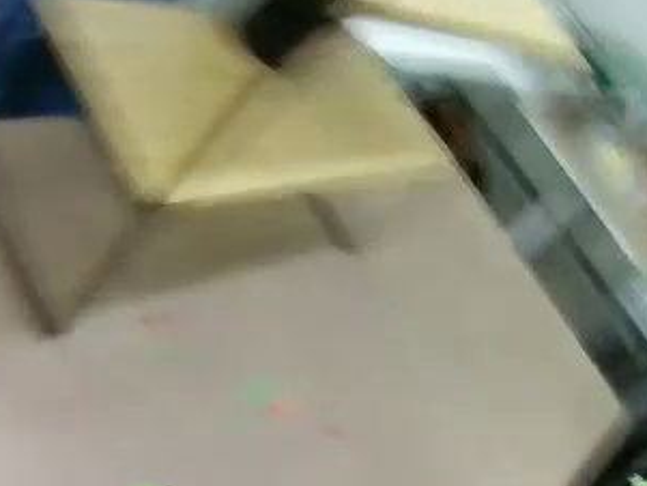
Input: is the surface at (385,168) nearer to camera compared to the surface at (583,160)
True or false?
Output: True
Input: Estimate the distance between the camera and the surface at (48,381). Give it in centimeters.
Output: 54.1 centimetres
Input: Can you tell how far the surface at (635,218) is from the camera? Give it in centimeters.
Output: 204.1 centimetres
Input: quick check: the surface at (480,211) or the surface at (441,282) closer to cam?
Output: The surface at (441,282)
